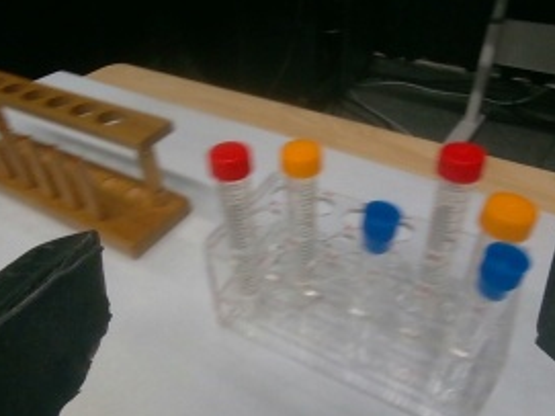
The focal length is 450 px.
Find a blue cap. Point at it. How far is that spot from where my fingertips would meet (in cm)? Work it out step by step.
Where the fingertips would meet: at (310, 249), depth ≈ 11.2 cm
Blue cap: at (379, 224), depth ≈ 18.3 cm
Ahead = object depth − fingertip depth = 18.3 − 11.2 = 7.1 cm
Right of the fingertips ≈ 3.4 cm
Down from the fingertips ≈ -0.6 cm
Total distance = √(ahead² + right² + down²) = √(7.1² + 3.4² + (-0.6)²) = 7.9 cm
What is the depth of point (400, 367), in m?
0.245
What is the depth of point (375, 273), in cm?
22.5
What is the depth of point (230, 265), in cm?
24.5
